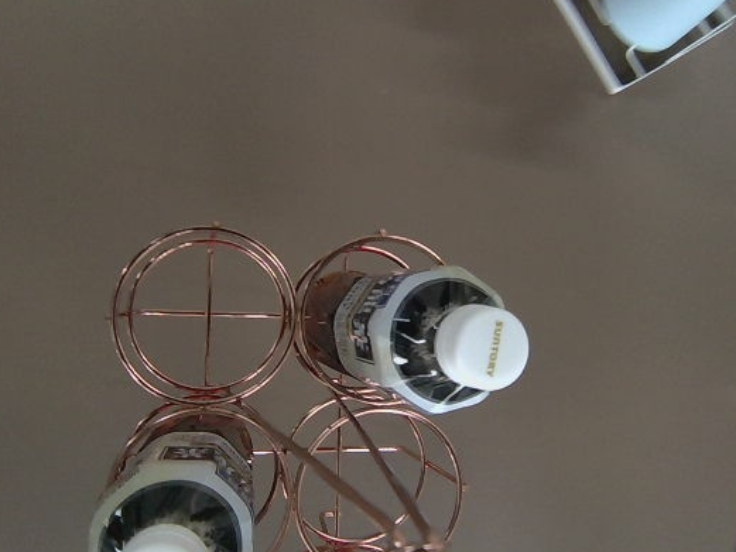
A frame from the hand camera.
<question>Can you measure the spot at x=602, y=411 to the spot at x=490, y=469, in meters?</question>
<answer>0.114</answer>
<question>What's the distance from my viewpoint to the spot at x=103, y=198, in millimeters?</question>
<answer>553</answer>
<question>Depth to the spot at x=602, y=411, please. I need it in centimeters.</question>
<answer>59.4</answer>
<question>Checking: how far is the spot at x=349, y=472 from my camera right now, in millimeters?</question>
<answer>572</answer>
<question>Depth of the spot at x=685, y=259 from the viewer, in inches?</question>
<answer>23.8</answer>
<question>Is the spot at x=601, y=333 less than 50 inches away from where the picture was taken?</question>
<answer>yes</answer>
